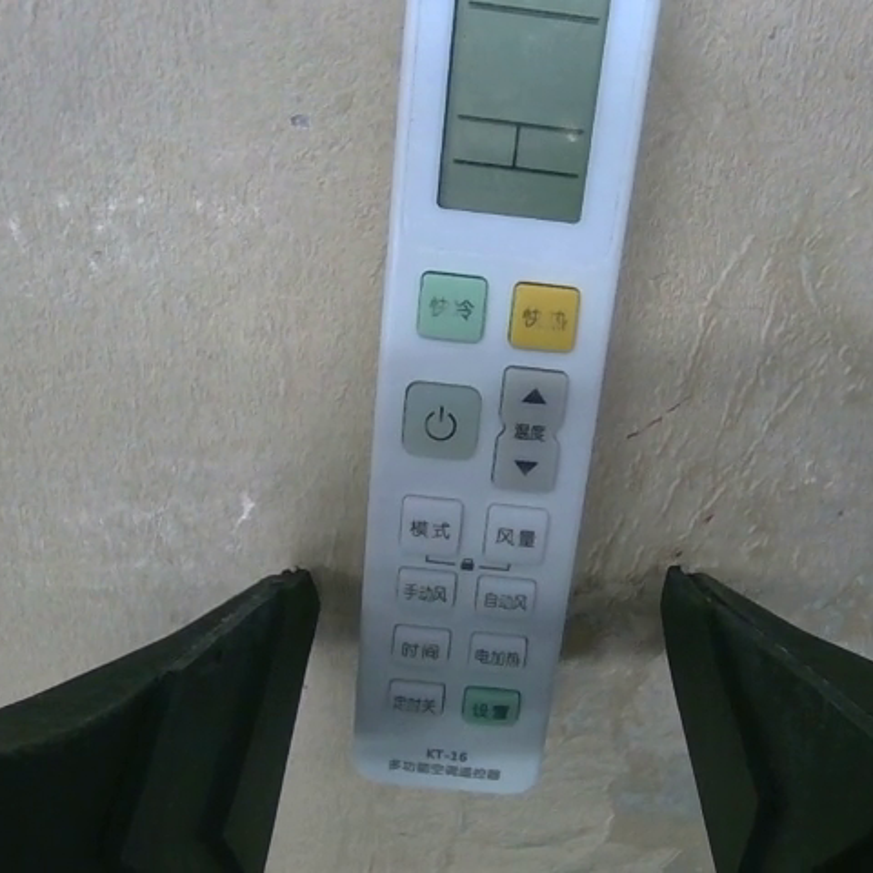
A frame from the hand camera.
(1) What is the projected distance from the fingertips to the remote control along the approach direction? Tell me briefly.
Solution: 1.1 cm from the fingertips.
(2) Estimate how far the remote control sits to the left or right of the gripper tips. Tell me briefly.
Solution: 0.5 cm to the right, more or less.
